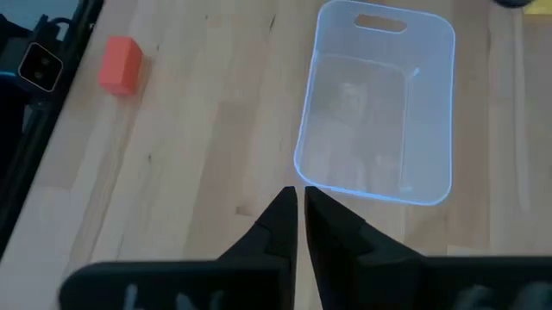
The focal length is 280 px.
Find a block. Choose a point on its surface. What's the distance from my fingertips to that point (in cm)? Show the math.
Where the fingertips would meet: pixel (302, 204), depth ≈ 10.9 cm
Block: pixel (117, 77), depth ≈ 32.1 cm
Ahead = object depth - fingertip depth = 32.1 - 10.9 = 21.2 cm
Right of the fingertips ≈ -19.2 cm
Down from the fingertips ≈ -10.9 cm
Distance = sqrt(ahead^2 + right^2 + down^2) = sqrt(21.2^2 + (-19.2)^2 + (-10.9)^2) = 30.6 cm
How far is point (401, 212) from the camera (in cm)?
31.8
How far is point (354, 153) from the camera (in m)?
0.33
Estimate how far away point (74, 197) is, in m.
0.32
